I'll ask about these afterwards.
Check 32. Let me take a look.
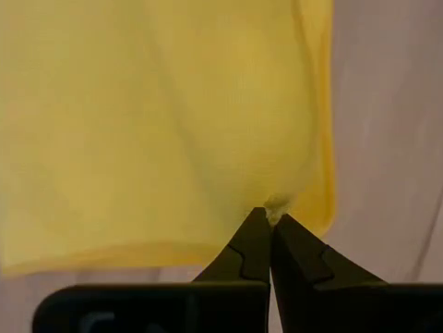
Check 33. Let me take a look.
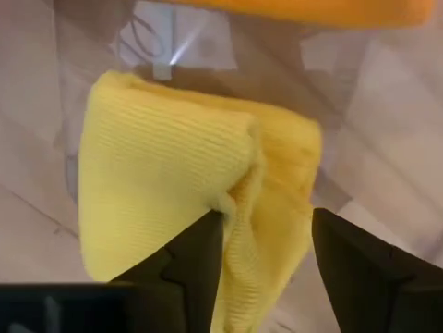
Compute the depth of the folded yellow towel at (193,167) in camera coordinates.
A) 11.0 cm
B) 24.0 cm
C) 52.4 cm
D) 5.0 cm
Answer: A
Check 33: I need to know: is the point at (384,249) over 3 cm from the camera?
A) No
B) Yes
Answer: B
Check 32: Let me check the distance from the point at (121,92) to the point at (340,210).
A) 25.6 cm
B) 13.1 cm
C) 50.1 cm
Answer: B
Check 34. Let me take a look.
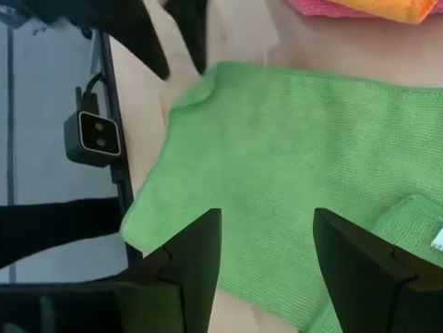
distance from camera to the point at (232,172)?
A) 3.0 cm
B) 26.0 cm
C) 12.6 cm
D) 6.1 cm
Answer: B
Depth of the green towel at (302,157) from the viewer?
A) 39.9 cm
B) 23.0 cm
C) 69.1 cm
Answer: B
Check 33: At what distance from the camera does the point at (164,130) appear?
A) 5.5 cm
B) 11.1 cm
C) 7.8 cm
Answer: B
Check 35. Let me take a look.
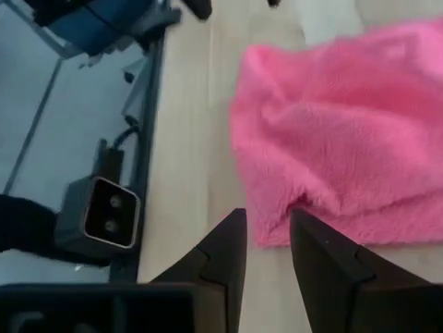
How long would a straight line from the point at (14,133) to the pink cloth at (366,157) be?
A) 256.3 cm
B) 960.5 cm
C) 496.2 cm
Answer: A
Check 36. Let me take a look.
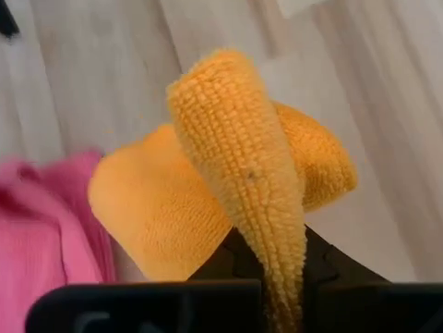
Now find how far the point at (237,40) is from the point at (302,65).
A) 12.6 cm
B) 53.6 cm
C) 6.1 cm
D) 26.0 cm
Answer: C
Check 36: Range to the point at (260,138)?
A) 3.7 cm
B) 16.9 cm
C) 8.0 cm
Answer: C
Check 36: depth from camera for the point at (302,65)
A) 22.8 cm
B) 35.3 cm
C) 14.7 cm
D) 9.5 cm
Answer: A
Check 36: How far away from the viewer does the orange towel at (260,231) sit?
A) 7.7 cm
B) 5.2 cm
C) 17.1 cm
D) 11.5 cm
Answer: A
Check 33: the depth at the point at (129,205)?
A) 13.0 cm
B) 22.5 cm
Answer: A
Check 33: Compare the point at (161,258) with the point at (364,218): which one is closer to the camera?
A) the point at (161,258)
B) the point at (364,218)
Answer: A
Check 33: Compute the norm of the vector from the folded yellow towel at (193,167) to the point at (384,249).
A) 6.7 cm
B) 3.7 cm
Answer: A
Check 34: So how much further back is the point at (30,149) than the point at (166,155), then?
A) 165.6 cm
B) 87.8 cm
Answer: A
